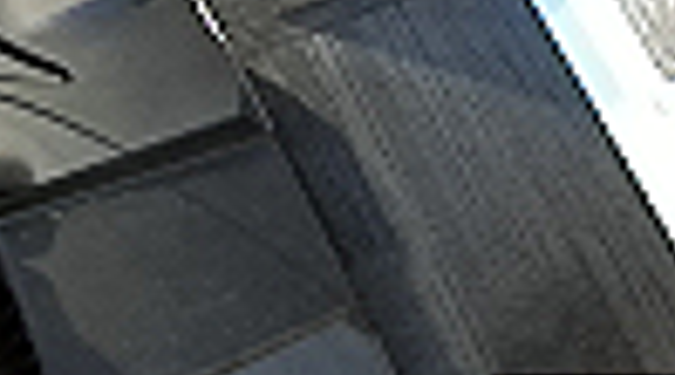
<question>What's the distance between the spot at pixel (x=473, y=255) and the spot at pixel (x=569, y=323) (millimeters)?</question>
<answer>148mm</answer>
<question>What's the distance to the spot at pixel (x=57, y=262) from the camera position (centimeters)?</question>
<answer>46.8cm</answer>
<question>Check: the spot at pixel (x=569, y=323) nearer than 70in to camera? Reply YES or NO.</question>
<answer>YES</answer>
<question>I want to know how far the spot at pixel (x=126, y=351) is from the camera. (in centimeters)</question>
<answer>45.7cm</answer>
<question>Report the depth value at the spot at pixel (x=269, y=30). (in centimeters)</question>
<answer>83.7cm</answer>
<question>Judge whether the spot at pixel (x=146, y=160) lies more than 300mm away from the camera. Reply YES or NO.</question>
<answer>YES</answer>
